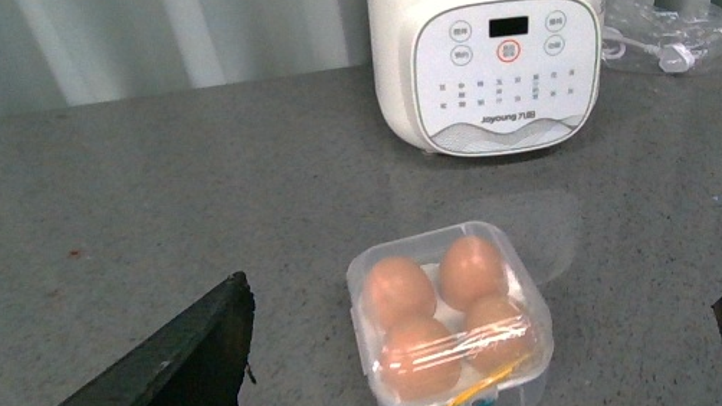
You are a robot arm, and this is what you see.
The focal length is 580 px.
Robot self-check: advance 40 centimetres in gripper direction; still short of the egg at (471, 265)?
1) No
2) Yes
1
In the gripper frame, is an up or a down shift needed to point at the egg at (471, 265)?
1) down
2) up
1
